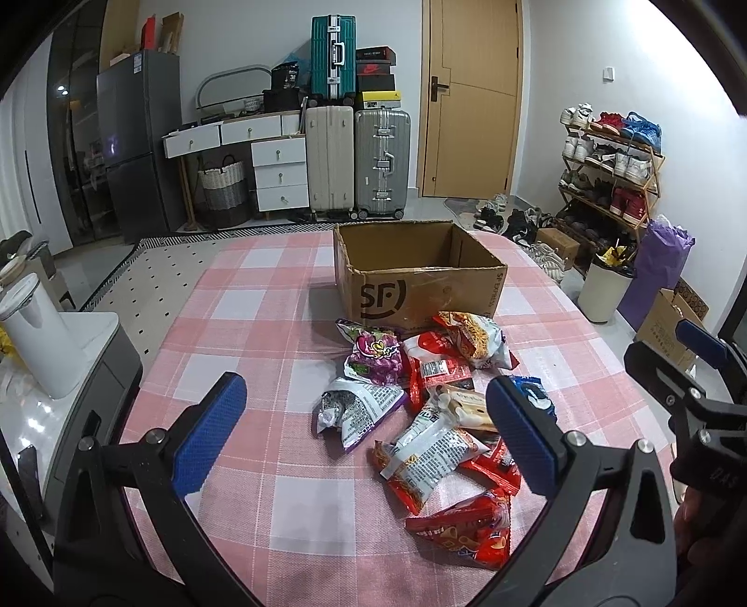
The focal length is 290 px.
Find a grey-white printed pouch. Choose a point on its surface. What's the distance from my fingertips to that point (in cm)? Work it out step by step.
Where the fingertips would meet: at (369, 377), depth: about 13.1 cm
Grey-white printed pouch: at (357, 412), depth: about 27.2 cm
Ahead = object depth - fingertip depth = 27.2 - 13.1 = 14.1 cm
Right of the fingertips: about -1.2 cm
Down from the fingertips: about 7.4 cm
Total distance = sqrt(ahead^2 + right^2 + down^2) = sqrt(14.1^2 + (-1.2)^2 + 7.4^2) = 16.0 cm
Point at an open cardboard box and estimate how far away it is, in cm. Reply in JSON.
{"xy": [420, 280], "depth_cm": 36.4}
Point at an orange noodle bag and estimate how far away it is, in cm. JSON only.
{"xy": [477, 340], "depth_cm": 34.2}
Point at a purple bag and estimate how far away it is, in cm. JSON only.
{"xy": [376, 356], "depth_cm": 34.4}
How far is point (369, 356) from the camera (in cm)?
33.7
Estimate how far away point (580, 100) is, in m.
1.51
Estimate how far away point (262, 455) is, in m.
0.27
